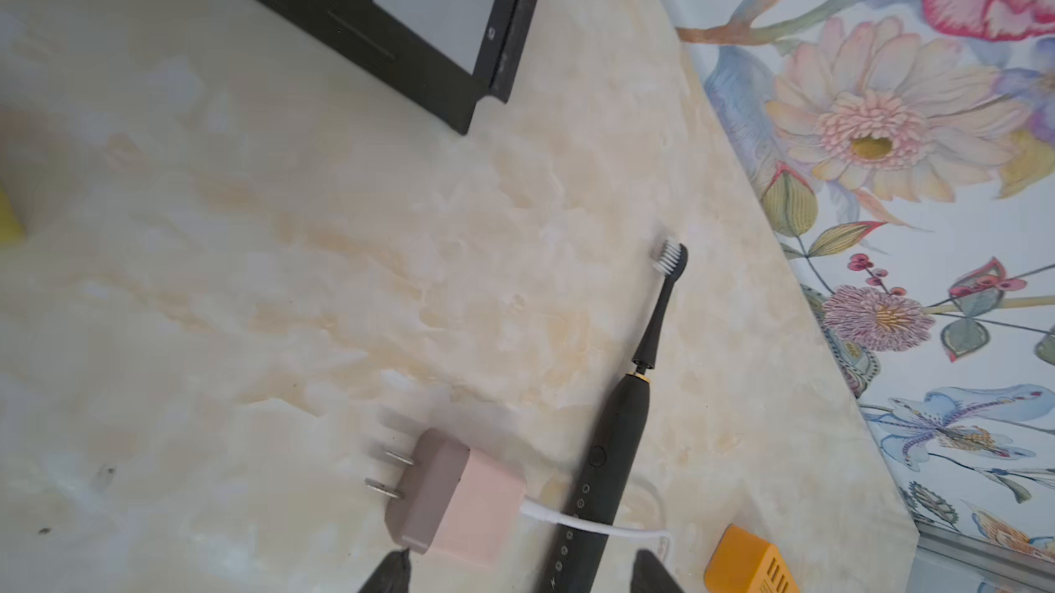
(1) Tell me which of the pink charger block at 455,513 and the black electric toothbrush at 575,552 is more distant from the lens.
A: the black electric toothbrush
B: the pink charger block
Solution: A: the black electric toothbrush
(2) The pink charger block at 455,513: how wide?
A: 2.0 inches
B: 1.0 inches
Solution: A: 2.0 inches
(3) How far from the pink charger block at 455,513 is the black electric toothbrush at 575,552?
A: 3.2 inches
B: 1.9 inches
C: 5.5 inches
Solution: A: 3.2 inches
